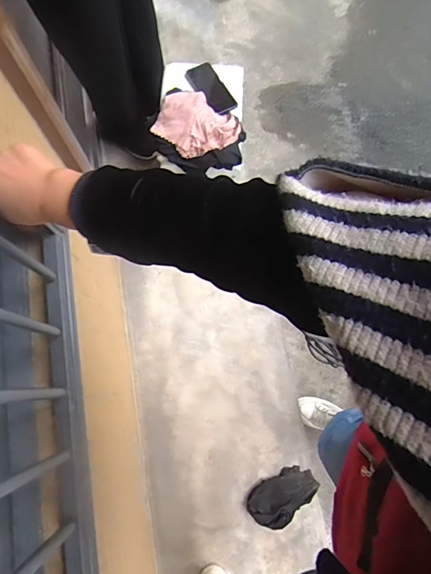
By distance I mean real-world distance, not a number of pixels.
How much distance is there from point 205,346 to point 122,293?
1.042 ft

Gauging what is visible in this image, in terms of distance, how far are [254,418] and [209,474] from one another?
0.703 ft

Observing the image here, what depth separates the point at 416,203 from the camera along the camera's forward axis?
0.227m

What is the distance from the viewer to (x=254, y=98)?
1735 mm

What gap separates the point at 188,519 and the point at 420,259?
1.209 metres

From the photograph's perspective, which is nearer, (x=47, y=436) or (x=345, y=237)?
(x=345, y=237)

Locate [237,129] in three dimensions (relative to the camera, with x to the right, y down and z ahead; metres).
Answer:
(0.059, -0.419, 1.035)

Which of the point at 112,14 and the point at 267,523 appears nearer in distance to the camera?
the point at 112,14

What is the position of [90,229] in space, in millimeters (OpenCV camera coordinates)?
(-129, -59, 401)

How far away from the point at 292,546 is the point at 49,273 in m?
1.061

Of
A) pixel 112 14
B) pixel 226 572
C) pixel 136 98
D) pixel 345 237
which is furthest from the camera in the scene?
pixel 136 98

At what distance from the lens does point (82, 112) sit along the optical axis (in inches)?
54.05

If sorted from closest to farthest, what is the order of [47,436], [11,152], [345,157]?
[11,152], [47,436], [345,157]

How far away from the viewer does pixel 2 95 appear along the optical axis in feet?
2.049

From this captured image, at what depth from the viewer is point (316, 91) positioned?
1.738 meters

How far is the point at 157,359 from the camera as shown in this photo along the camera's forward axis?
1.243m

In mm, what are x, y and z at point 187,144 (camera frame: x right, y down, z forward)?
(-72, -368, 1002)

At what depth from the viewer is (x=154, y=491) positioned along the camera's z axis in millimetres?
1163

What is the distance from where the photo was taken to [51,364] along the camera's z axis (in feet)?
2.328

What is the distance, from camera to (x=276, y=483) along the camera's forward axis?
115.2 cm

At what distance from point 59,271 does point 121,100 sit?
758 millimetres

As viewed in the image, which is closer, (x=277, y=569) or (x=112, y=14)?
(x=112, y=14)

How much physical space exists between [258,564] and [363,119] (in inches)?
69.05
